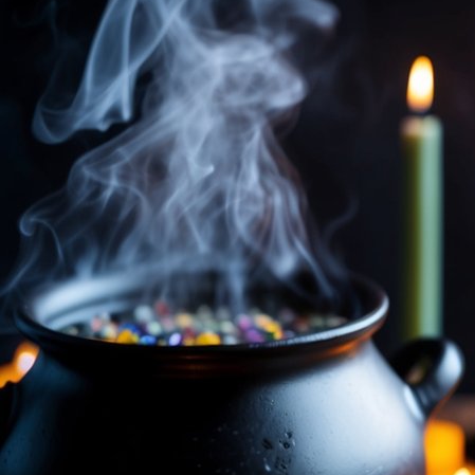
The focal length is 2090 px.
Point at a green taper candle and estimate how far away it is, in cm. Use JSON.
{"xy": [421, 207], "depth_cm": 117.7}
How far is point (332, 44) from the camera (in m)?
1.22
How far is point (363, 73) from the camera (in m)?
1.23
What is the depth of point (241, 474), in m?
0.90
